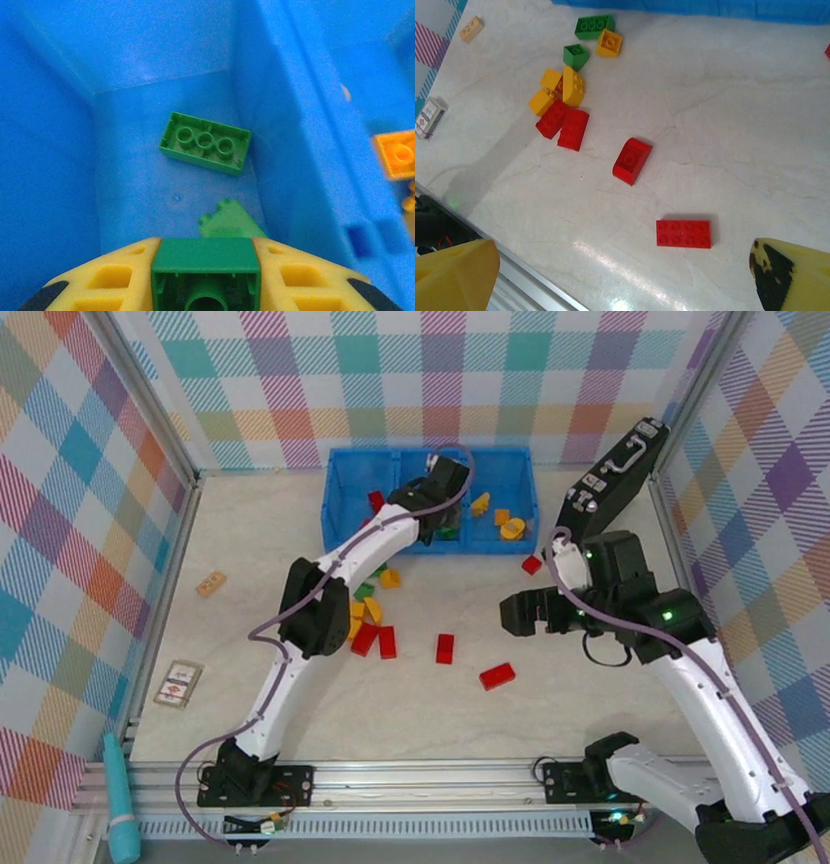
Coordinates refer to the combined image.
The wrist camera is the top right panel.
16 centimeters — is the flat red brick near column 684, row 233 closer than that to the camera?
No
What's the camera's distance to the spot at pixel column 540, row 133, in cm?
Approximately 45.1 centimeters.
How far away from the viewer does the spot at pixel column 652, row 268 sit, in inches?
Looks like 12.9 inches.
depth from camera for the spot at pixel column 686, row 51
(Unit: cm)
Around 36.7 centimeters.
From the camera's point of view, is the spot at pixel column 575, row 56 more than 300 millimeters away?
Yes
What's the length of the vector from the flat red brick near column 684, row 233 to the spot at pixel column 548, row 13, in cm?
Somewhere around 48.3 centimeters.
